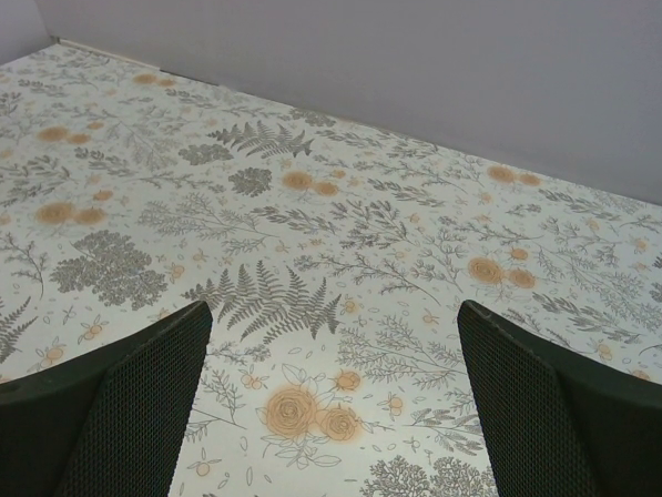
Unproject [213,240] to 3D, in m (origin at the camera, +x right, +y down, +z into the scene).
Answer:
(-0.131, -0.009, 0.489)

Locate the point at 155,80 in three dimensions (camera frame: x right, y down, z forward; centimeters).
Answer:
(-30.2, -28.9, 75.4)

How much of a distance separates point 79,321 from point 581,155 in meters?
0.667

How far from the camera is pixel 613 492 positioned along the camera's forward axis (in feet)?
0.215

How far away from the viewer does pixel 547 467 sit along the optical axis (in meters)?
0.086

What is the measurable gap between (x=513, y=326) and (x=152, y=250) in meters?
0.431

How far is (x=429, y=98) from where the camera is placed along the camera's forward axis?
0.657 m

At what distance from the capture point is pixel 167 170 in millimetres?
576

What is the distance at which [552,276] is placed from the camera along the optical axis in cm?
48.1

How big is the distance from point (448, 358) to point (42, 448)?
1.225 ft

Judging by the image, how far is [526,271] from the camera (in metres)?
0.486

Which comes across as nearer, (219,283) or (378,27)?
(219,283)

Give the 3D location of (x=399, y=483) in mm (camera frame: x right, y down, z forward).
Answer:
(51, 176, 321)

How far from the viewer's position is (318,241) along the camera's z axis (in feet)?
1.636

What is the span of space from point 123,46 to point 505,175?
0.724 metres

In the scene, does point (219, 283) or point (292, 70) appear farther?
point (292, 70)

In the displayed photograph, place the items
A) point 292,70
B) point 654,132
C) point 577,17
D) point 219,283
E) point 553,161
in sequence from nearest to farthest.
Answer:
point 219,283 < point 577,17 < point 654,132 < point 553,161 < point 292,70

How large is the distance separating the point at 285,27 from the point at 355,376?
1.804ft

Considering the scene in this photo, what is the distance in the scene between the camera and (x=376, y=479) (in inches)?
12.67

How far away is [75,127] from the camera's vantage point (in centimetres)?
63.5

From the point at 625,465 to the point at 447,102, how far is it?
65.3cm

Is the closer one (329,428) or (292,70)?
(329,428)

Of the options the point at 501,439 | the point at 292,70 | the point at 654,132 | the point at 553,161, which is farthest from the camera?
the point at 292,70
